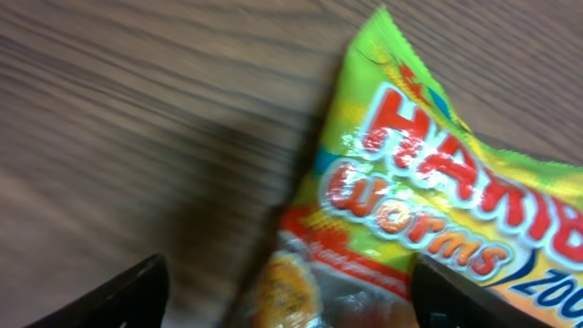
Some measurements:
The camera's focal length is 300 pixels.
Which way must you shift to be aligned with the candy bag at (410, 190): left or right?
right
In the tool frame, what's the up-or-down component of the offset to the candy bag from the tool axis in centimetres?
up: 2.7 centimetres
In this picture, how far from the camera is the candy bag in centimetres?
about 8.8 centimetres
